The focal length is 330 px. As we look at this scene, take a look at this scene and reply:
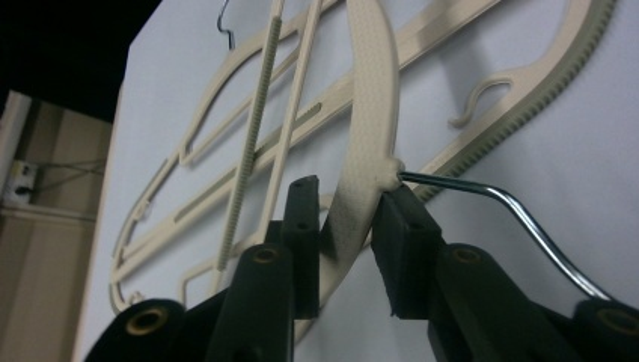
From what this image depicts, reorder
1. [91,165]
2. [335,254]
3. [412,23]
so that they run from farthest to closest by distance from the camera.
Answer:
[91,165], [412,23], [335,254]

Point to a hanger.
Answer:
[365,113]

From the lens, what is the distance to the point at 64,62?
1111 mm

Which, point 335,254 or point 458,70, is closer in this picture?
point 335,254

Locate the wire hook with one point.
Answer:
(514,205)

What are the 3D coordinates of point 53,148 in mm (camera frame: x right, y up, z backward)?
(-1156, 142, -1406)

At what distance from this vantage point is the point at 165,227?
0.920 feet

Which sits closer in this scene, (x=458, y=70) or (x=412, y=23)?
(x=458, y=70)

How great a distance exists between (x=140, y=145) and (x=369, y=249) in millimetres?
336

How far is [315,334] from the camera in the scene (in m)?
0.153

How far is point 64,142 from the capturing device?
1.442 metres

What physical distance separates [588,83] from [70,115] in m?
1.867

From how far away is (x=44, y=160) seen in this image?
1371 mm

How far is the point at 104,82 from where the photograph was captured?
3.975ft

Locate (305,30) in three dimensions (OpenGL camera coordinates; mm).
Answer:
(-9, 97, -210)

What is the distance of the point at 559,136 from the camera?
109 millimetres

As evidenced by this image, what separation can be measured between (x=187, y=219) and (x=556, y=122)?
0.240 m

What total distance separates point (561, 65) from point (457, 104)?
3.6 cm

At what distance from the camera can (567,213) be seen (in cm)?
10.2
